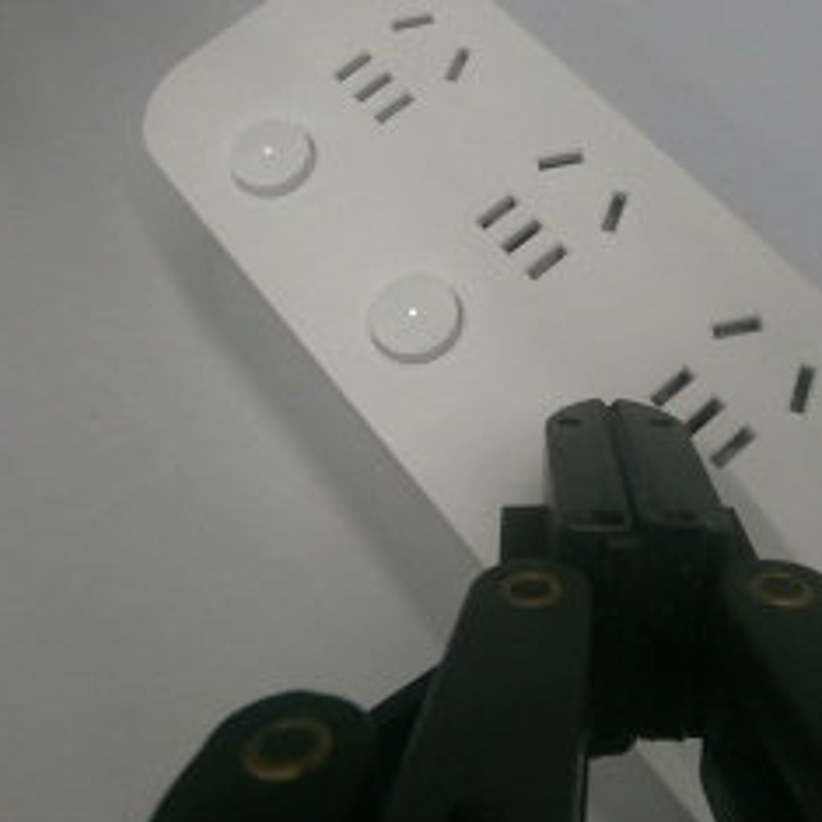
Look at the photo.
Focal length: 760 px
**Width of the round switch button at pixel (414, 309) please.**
Approximately 14 mm.

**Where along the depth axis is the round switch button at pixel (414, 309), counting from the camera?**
Approximately 122 mm.

